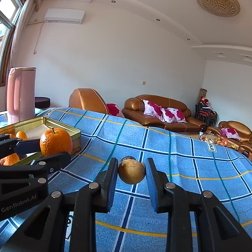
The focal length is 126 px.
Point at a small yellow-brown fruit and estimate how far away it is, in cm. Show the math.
Pixel: (131, 172)
Edges: (119, 163), (143, 178)
Apparent size = √((143 − 119)² + (178 − 163)²) = 28 px
Actual size ≈ 2.7 cm
Depth = focal length × actual size / apparent size = 126 × 2.7 / 28 = 12.2 cm
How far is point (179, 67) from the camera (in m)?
3.158
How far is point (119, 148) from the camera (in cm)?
34.9
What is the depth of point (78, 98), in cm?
137.6
